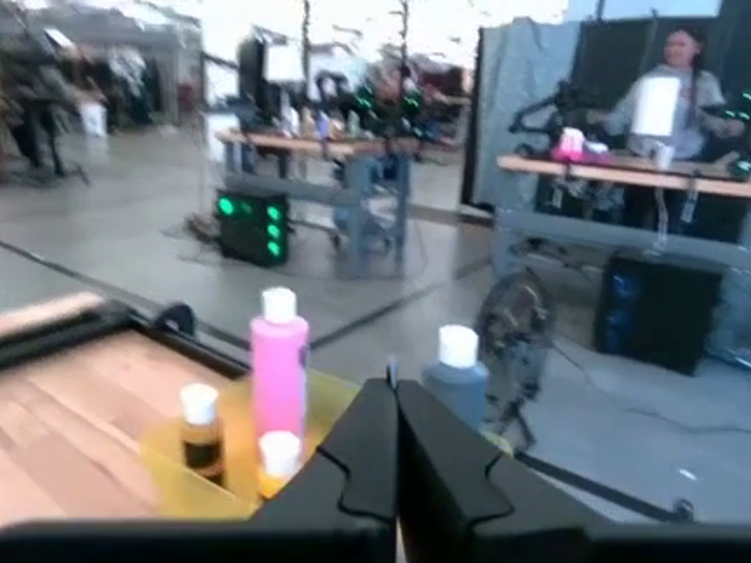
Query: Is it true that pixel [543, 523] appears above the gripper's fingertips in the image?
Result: no
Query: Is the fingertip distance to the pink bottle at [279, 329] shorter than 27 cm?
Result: no
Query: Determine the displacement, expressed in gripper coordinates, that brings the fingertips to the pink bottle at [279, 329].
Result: left 6.7 cm, down 13.1 cm and forward 35.2 cm
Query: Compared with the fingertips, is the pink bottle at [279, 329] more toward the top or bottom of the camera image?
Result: top
